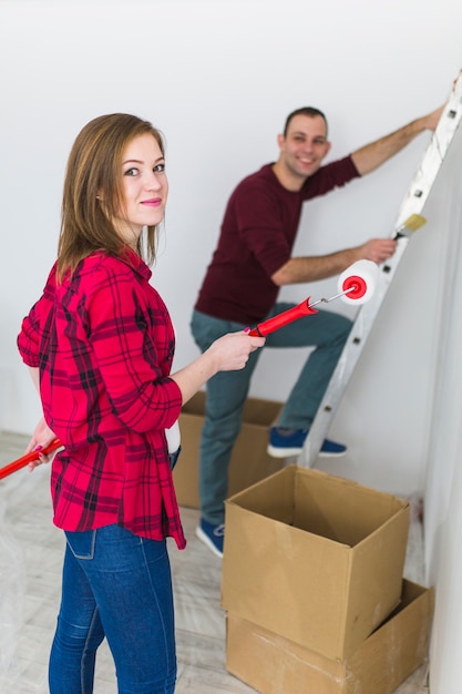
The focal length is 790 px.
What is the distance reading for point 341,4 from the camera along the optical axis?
246 centimetres

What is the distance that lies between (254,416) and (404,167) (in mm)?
1030

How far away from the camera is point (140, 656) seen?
4.39ft

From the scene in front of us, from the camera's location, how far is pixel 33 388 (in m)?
3.21

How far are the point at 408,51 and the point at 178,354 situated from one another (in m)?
1.34

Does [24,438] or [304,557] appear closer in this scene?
[304,557]

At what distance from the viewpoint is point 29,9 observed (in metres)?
2.77

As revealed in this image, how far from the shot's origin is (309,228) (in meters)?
2.73

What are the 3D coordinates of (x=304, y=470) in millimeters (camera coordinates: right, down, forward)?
(190, 322, 2053)

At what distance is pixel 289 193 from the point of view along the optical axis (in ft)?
7.84

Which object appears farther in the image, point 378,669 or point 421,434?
point 421,434

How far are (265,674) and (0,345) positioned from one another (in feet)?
6.07

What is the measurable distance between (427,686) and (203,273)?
158 cm

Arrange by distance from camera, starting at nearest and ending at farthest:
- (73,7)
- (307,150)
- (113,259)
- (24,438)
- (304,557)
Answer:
(113,259), (304,557), (307,150), (73,7), (24,438)

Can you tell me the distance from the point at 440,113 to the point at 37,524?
1774 mm

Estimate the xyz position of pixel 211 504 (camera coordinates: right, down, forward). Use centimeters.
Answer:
(-6, 51, 253)

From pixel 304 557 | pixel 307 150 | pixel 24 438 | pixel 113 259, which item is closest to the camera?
pixel 113 259

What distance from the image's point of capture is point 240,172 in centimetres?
274

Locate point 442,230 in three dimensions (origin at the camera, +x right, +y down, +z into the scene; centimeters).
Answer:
(69, -38, 259)

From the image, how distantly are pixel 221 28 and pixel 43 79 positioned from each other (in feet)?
2.25

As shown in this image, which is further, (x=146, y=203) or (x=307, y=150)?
(x=307, y=150)

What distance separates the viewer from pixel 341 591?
167 cm

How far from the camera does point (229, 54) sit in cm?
263
